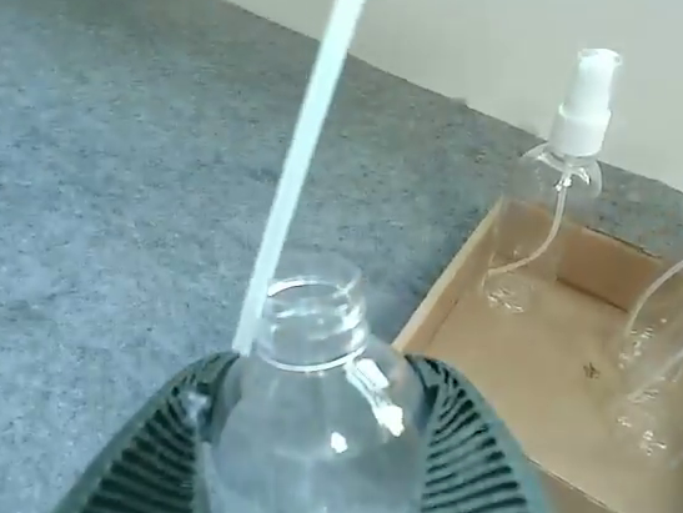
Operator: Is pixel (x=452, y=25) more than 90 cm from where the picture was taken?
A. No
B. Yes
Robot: A
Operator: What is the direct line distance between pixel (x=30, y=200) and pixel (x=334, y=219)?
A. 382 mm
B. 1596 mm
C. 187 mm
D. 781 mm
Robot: C
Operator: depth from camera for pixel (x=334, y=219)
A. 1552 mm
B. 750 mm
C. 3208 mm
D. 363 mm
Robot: D
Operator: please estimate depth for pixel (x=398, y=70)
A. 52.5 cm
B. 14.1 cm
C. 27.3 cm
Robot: A
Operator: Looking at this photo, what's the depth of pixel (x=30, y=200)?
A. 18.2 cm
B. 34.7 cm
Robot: B
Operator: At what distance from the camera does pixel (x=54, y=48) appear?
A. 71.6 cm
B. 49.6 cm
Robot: B
